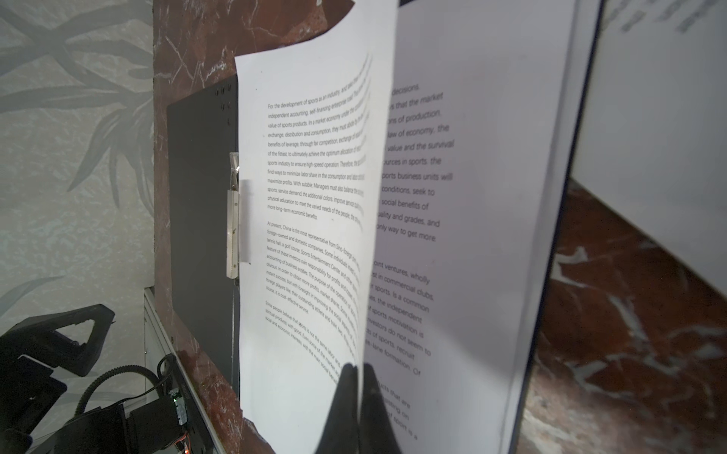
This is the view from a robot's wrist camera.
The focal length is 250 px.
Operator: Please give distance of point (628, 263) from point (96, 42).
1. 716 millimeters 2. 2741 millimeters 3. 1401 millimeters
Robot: 1
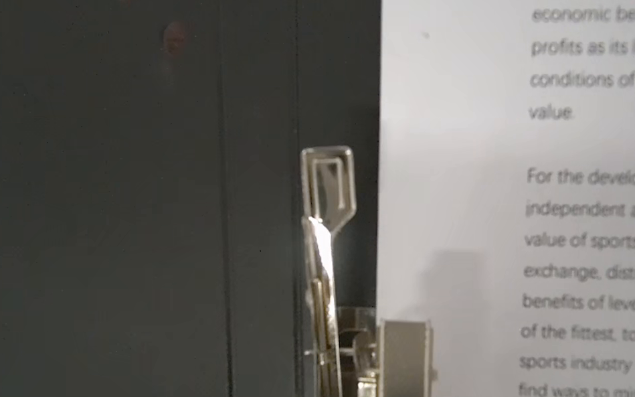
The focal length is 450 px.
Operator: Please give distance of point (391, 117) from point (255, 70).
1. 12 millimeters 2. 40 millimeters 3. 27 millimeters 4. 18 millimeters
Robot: 2
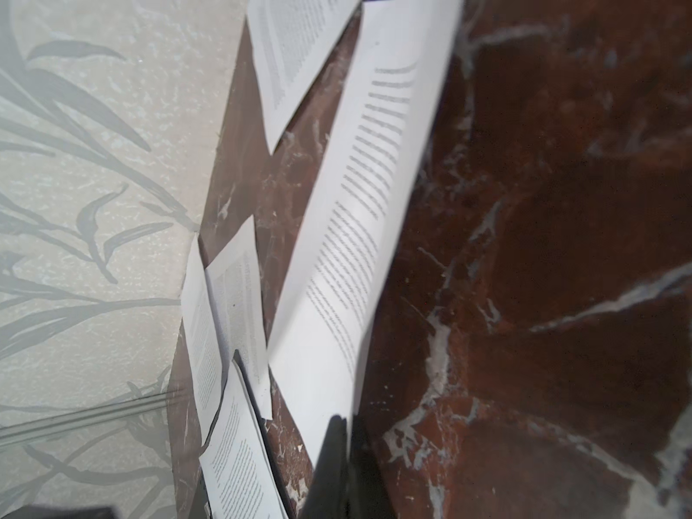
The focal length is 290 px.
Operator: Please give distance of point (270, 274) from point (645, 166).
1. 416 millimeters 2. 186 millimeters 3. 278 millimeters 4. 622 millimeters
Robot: 3
